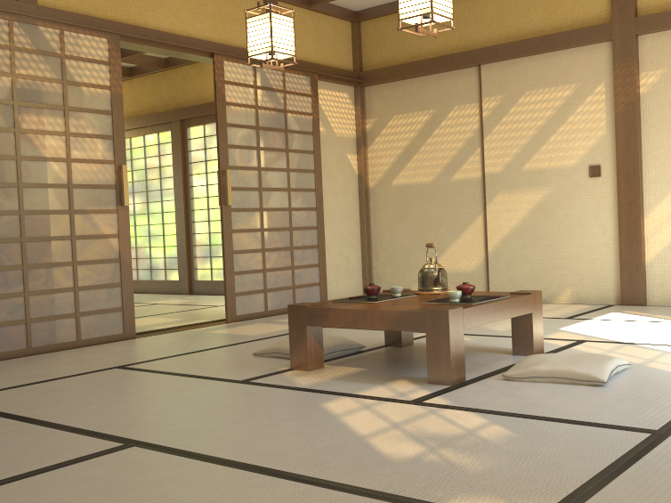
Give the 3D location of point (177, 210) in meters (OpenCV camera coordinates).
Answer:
(-2.03, -0.53, 10.17)

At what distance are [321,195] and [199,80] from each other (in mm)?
3129

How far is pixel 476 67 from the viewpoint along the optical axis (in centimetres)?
745

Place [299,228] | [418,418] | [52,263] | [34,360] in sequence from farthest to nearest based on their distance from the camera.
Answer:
[299,228]
[52,263]
[34,360]
[418,418]

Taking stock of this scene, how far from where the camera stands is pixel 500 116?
729cm

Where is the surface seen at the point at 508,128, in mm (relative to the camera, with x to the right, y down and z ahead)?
(1594, -1131, 7245)

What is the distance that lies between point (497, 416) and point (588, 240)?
419 cm

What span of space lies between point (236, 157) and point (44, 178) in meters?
1.82

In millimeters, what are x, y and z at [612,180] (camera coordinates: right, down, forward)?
(2353, -604, 6661)

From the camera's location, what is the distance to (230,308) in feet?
21.9

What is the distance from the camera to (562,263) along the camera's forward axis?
6978mm

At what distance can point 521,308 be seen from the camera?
4164 millimetres

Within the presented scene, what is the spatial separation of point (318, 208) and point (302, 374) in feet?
12.0

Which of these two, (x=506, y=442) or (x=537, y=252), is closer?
(x=506, y=442)

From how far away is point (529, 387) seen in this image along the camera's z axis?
349 centimetres

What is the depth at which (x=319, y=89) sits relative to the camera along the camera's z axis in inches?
308

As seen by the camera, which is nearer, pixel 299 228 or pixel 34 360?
pixel 34 360

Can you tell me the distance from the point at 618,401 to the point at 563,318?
9.23 ft

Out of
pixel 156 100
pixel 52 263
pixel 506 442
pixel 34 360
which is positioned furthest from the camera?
pixel 156 100

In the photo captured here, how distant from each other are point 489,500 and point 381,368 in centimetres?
207

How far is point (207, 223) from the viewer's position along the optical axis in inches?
391

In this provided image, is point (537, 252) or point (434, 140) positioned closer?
point (537, 252)

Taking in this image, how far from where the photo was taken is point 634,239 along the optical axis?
6494mm
